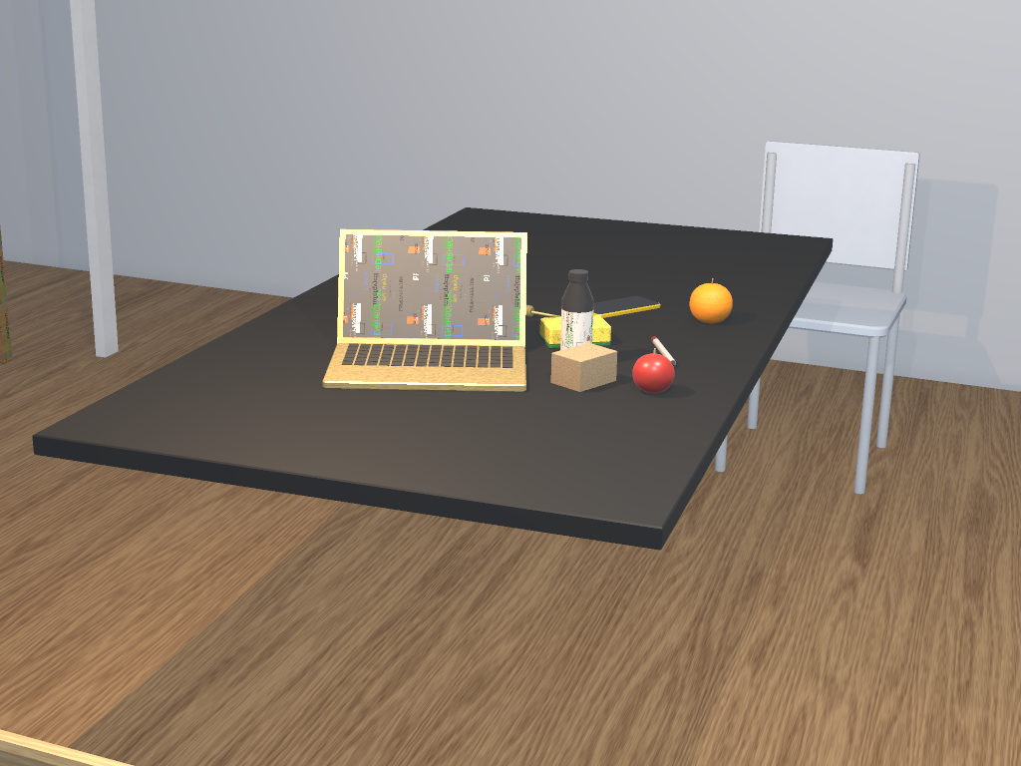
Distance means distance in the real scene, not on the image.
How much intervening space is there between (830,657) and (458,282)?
1.236 meters

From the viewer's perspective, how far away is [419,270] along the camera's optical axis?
2363 mm

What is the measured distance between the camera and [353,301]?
7.740ft

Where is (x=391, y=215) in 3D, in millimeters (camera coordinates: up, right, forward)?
(619, -442, 5415)

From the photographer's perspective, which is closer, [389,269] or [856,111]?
[389,269]

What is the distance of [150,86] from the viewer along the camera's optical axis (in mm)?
5653

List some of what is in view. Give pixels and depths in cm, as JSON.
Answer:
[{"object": "bottle", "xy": [576, 311], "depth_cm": 226.7}, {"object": "box", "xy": [583, 367], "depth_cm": 216.7}]

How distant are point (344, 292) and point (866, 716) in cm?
131.3

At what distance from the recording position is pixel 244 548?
3.482m

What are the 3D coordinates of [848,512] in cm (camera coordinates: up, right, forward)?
(-33.2, 86.8, 375.6)

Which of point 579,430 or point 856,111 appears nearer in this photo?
point 579,430

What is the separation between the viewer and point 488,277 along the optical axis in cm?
236.3

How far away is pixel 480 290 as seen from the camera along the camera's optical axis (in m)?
2.362

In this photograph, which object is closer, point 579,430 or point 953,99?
point 579,430

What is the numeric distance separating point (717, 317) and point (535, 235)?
770mm

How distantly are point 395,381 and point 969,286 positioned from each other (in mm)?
3030

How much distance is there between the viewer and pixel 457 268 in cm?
236.4

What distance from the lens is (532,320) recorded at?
2.546 m
